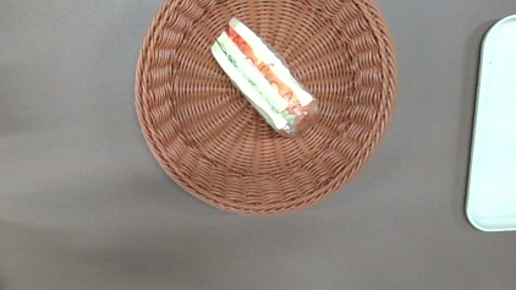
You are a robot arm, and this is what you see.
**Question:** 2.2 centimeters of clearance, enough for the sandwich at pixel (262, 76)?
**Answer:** no

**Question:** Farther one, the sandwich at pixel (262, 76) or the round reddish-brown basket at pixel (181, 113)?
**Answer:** The round reddish-brown basket, by depth.

